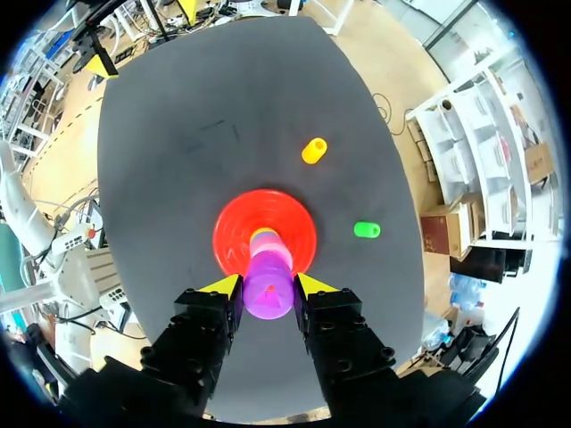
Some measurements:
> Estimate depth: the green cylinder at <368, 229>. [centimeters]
29.1cm
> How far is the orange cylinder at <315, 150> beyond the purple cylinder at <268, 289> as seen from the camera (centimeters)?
18.0cm
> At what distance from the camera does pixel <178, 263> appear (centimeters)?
30.1cm
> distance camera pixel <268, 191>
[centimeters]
29.8cm
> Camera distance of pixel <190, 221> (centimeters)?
30.5cm
